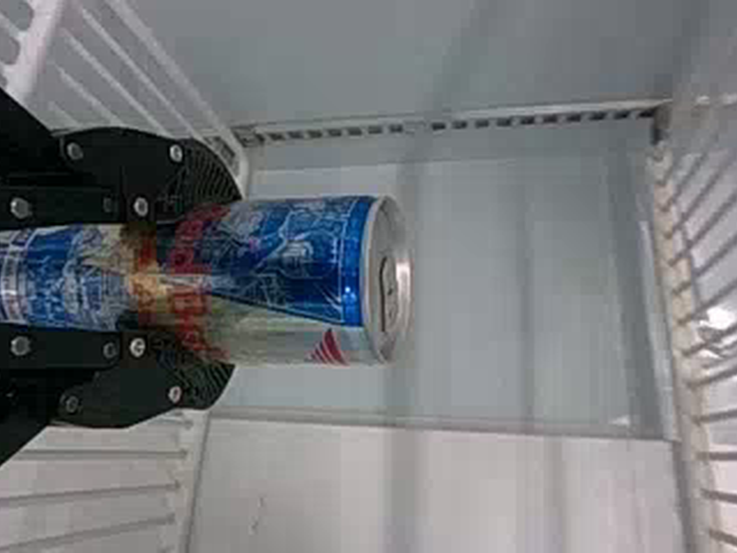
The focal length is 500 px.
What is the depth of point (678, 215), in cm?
27.6
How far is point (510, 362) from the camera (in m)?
0.307
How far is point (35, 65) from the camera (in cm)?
19.2
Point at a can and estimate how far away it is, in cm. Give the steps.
Pixel: (272, 277)
Edge pixels: (195, 210), (195, 349)
Span in pixels = 349 - 210 = 139 px
Actual span: about 4.4 cm
Distance = focal length * actual span / span in pixels = 500 * 4.4 / 139 = 15.8 cm
